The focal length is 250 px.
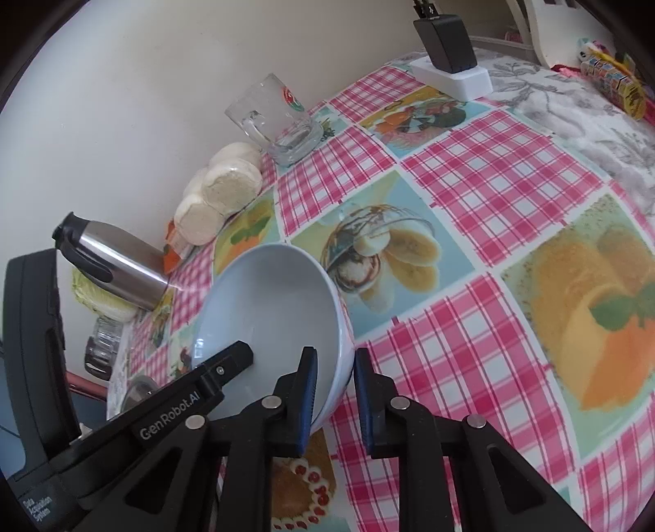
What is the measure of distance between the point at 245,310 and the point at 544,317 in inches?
6.96

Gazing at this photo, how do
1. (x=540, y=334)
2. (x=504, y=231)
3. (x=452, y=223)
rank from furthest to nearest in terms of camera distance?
(x=452, y=223), (x=504, y=231), (x=540, y=334)

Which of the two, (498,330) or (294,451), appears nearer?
(294,451)

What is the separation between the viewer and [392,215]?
17.4cm

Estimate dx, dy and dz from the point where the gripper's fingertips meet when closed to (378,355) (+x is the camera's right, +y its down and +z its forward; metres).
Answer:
(0.026, 0.002, 0.010)

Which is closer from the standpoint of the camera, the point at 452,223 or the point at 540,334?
the point at 540,334

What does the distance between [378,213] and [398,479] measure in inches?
6.98

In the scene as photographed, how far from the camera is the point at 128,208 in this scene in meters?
0.432

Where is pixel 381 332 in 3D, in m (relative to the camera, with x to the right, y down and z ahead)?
(0.029, 0.026, 0.145)

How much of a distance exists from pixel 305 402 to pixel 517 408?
0.326 ft

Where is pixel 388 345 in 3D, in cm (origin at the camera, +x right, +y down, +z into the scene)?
(3.2, 3.2, 13.9)

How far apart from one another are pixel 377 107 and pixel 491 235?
23.7cm

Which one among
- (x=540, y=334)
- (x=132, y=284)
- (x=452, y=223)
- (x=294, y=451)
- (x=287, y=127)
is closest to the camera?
(x=294, y=451)

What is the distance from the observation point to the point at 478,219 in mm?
135

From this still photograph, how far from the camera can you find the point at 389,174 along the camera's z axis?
0.191 meters

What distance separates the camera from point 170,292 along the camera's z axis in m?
0.383

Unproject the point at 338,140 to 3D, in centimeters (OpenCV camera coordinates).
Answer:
(0.8, -17.5, 26.1)

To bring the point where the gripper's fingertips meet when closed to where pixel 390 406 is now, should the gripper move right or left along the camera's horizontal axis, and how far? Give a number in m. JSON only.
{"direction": "right", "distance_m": 0.017}

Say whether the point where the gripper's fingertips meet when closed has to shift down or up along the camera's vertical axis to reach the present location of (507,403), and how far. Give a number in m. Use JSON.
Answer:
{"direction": "down", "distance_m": 0.019}

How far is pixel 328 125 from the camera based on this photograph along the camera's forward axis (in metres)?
0.301

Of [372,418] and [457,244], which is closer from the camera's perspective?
[372,418]

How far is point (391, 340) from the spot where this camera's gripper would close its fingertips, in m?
0.035

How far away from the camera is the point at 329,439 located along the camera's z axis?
13.4 cm

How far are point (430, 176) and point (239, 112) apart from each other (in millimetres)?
227

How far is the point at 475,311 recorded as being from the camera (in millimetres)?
118

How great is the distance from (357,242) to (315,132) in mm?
201

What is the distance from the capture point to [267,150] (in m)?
0.282
